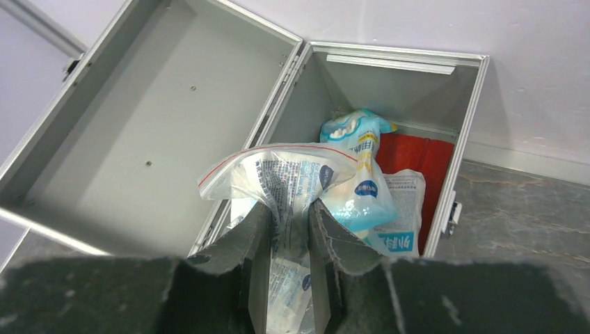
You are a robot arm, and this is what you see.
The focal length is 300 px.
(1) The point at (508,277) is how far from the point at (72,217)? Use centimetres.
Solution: About 30.5 centimetres
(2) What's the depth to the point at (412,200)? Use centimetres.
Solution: About 27.9 centimetres
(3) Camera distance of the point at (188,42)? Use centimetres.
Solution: About 30.8 centimetres
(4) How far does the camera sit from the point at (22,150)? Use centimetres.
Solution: About 23.1 centimetres
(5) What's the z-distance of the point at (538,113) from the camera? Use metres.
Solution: About 0.258 metres
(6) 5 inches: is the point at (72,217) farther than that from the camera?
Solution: Yes
